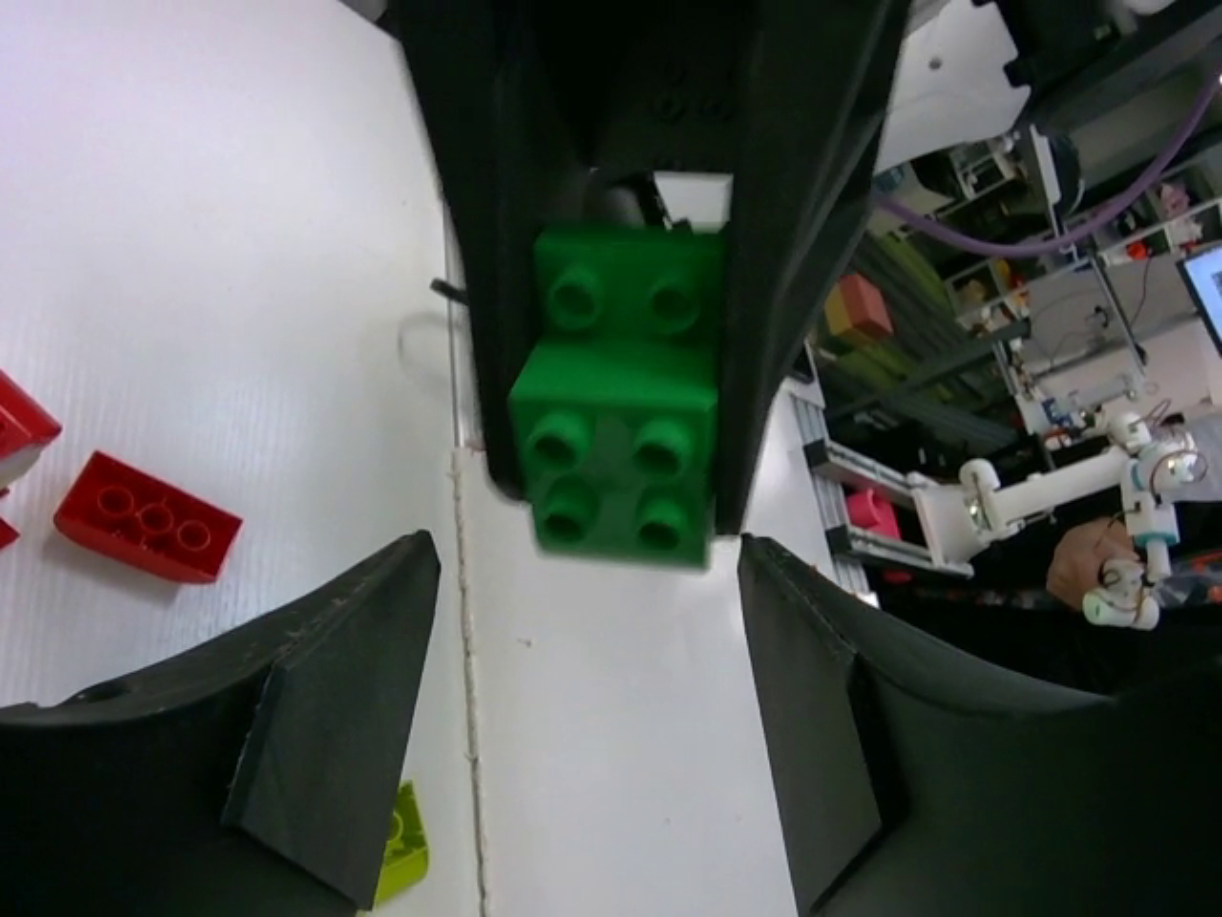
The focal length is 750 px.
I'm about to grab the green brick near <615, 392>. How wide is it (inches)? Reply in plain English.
For the green brick near <615, 392>, the width is 1.3 inches.
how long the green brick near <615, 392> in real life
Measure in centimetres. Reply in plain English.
The overall length of the green brick near <615, 392> works out to 5.5 centimetres.
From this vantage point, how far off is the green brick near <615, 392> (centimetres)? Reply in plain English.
The range from the camera to the green brick near <615, 392> is 11.4 centimetres.
